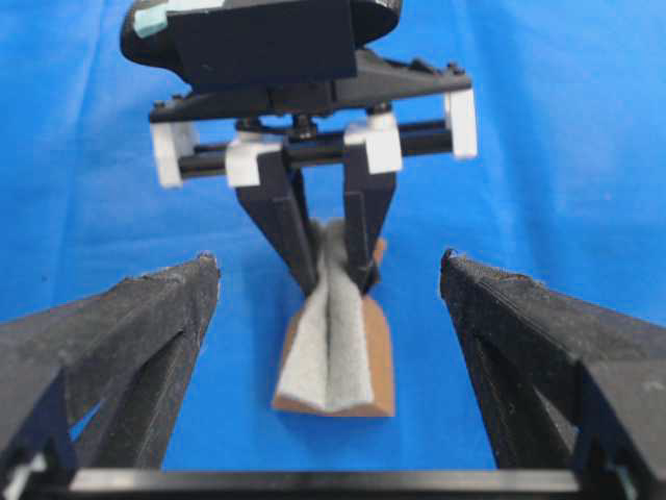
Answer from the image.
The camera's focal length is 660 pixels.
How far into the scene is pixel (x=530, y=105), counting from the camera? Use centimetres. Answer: Roughly 40.4cm
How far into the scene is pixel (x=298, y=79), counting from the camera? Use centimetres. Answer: Roughly 22.4cm
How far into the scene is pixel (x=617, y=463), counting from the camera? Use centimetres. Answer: Roughly 8.5cm
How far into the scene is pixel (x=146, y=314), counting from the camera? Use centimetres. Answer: Roughly 11.9cm
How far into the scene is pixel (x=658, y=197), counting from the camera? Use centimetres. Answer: Roughly 36.1cm
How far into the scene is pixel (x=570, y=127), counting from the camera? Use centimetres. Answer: Roughly 39.2cm
